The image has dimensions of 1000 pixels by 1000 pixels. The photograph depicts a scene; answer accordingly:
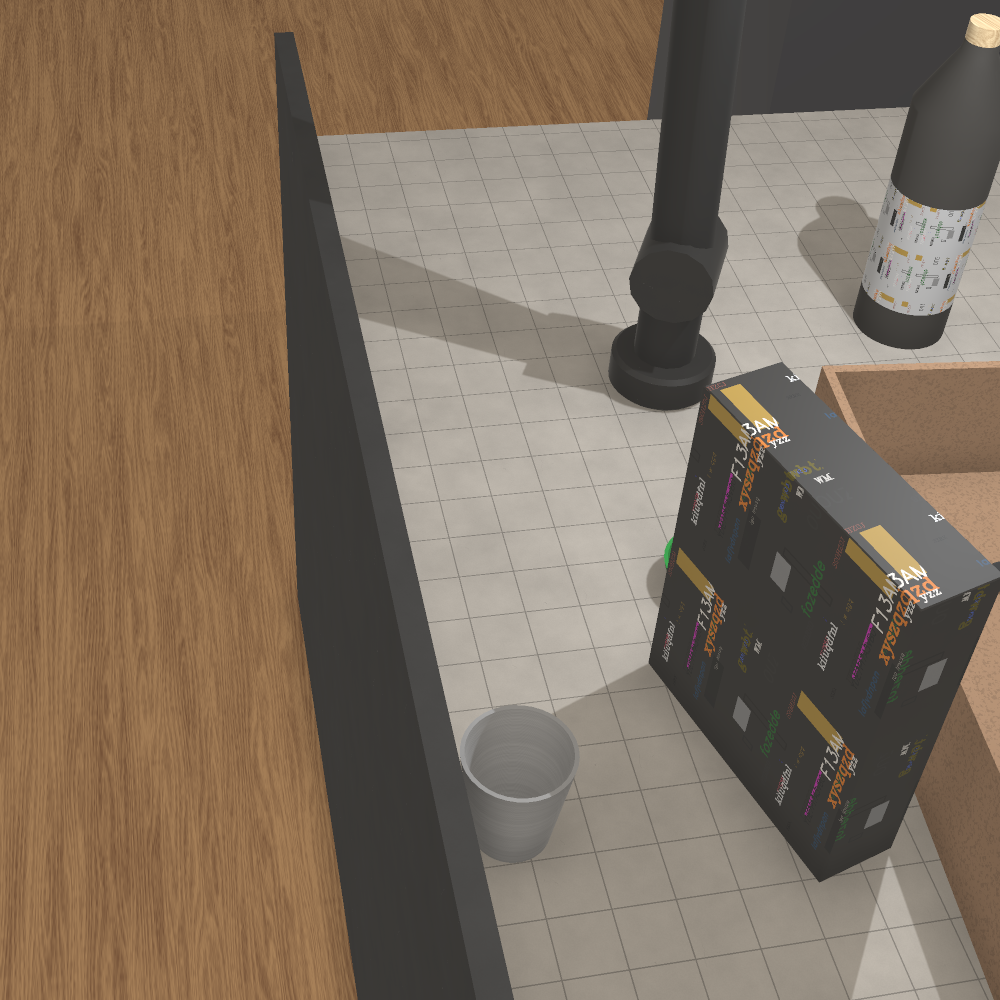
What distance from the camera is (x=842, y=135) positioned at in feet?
5.708

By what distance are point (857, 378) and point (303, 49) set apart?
95.42 inches

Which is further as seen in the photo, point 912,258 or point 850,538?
point 912,258

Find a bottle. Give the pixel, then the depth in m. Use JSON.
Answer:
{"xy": [935, 195], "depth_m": 1.337}

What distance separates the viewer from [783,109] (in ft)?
8.396

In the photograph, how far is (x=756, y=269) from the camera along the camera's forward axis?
1533mm

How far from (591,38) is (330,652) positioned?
2253 mm

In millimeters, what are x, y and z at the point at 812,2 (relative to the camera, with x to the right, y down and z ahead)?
(500, -796, 2431)

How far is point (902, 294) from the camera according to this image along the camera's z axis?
55.58 inches

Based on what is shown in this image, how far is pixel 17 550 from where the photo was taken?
2208 mm

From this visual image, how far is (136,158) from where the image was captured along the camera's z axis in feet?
9.823

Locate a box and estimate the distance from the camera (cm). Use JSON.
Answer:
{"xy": [814, 616], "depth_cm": 92.4}

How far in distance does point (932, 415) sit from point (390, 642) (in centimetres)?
51.6

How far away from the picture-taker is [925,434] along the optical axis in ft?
4.209

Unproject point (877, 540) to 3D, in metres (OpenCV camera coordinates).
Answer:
(0.215, 0.023, 0.866)

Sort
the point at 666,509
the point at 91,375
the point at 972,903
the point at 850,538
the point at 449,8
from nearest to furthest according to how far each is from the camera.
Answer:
the point at 850,538 → the point at 972,903 → the point at 666,509 → the point at 91,375 → the point at 449,8

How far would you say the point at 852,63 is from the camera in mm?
2524

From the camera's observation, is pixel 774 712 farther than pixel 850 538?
Yes

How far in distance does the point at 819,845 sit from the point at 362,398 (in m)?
0.469
